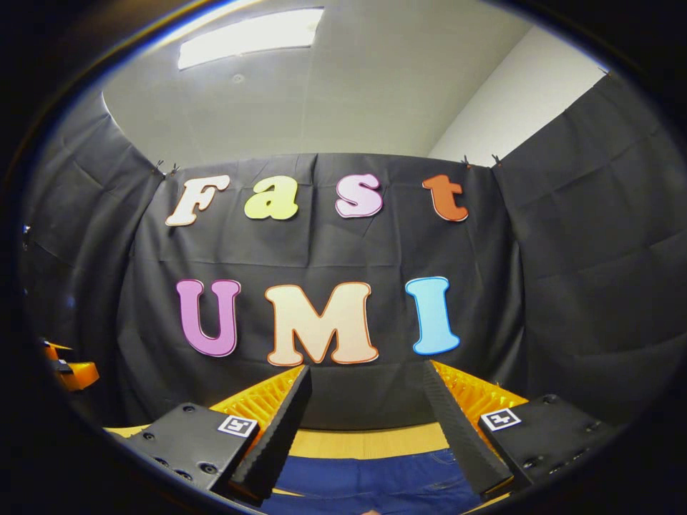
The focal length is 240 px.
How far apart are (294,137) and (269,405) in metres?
2.353

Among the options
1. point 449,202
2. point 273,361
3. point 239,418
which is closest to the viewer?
point 239,418

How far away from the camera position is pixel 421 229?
31.58 inches

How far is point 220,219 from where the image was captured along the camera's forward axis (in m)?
0.777

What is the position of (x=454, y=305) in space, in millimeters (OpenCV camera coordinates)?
(381, 189, 705)

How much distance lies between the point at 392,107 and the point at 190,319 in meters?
2.122

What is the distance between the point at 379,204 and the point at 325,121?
1501 millimetres

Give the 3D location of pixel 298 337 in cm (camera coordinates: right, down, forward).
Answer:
(-14.4, 27.8, 65.4)

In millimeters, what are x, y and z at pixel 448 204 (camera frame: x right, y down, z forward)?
(426, -250, 847)

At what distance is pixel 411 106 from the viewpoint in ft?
4.851

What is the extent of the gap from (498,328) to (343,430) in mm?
724

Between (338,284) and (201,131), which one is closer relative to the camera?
(338,284)

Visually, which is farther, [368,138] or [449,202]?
[368,138]

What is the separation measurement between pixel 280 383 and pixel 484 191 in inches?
44.60

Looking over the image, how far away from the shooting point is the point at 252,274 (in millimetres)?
713

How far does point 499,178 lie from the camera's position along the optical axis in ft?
2.921

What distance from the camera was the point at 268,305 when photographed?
2.234 feet

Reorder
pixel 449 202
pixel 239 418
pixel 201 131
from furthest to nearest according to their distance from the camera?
pixel 201 131 > pixel 449 202 > pixel 239 418

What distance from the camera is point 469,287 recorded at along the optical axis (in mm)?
732

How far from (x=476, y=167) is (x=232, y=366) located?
1446mm

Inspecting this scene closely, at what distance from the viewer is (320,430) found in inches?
21.91

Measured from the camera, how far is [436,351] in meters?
0.642
